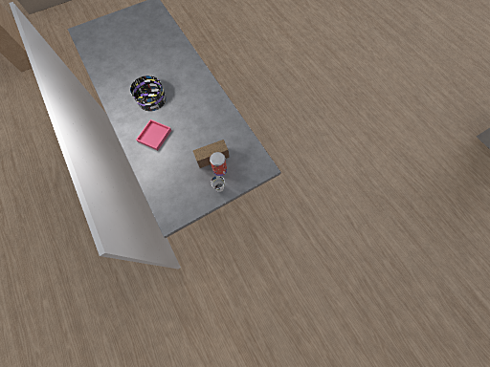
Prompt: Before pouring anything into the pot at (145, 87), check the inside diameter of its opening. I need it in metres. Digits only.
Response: 0.154

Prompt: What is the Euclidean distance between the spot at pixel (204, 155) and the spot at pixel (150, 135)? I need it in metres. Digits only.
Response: 0.334

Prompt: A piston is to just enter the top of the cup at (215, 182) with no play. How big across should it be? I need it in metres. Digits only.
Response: 0.058

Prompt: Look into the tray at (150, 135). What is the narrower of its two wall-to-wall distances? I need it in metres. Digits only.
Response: 0.107

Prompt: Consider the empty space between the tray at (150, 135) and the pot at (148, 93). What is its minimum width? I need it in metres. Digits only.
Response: 0.067

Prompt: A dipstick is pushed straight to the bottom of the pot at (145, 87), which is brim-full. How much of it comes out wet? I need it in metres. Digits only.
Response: 0.087

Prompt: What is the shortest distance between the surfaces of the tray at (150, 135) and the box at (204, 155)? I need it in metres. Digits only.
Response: 0.188

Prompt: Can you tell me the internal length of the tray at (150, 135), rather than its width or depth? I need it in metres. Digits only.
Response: 0.120

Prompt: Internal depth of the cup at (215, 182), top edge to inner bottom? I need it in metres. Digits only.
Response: 0.073

